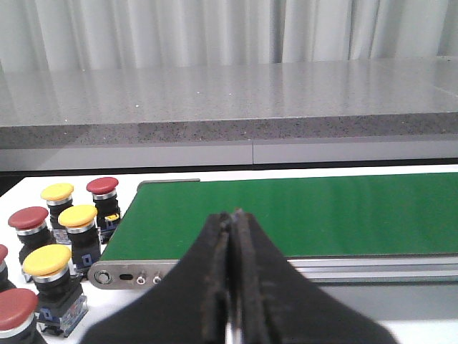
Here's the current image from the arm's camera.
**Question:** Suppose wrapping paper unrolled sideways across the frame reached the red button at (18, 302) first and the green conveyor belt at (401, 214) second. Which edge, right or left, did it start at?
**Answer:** left

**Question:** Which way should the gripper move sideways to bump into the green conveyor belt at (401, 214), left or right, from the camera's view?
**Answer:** right

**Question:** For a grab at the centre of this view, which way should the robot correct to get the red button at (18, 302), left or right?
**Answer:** left

